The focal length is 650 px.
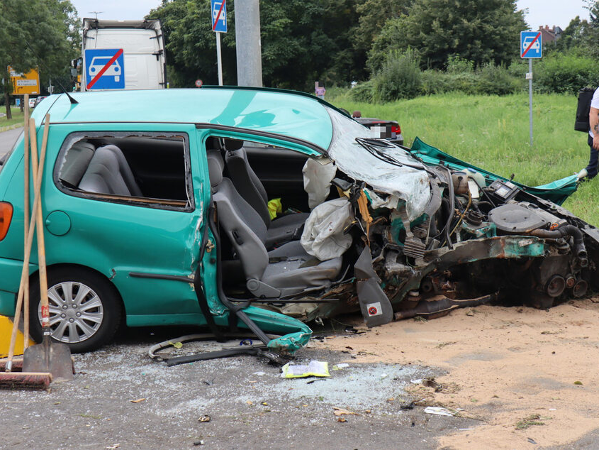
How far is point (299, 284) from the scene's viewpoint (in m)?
4.71

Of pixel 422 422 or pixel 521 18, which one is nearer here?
pixel 422 422

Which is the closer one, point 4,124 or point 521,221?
point 521,221

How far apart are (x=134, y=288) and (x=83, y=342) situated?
0.53 m

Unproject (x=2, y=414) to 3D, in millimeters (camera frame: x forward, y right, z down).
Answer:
(3625, -1658, 1055)

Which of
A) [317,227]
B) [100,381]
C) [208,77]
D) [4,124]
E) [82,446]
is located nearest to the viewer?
[82,446]

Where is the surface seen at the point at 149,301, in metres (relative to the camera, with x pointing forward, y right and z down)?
(4.47, -1.03, 0.52)

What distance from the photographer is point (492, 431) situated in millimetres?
3210

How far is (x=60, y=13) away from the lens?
60.6m

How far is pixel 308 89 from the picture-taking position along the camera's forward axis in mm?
53282

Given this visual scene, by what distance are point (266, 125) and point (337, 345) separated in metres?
1.64

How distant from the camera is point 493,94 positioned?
29.0 metres

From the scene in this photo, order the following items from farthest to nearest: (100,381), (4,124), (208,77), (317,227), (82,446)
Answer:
(208,77), (4,124), (317,227), (100,381), (82,446)

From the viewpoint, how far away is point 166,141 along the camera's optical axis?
627 cm

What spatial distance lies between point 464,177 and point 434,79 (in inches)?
1080

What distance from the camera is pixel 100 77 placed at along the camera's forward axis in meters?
12.0

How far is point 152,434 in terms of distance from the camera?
332 cm

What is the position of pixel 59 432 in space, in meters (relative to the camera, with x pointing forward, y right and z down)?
(3.38, -1.25, 1.08)

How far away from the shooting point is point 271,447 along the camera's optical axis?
3.15 metres

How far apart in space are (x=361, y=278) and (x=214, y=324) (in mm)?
1082

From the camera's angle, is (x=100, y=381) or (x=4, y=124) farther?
(x=4, y=124)

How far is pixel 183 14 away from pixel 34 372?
57.6m

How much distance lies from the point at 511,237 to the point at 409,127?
47.6 feet
